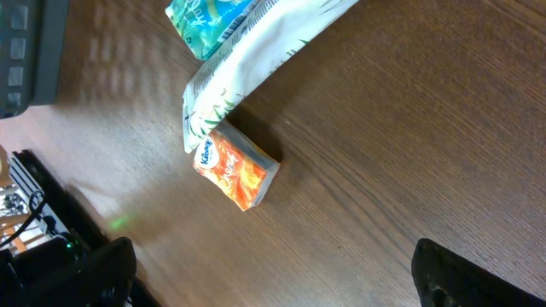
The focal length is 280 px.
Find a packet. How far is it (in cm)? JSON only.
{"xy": [232, 162], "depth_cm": 23.6}
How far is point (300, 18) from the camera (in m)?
0.170
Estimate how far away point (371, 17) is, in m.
0.189
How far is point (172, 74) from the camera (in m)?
0.284
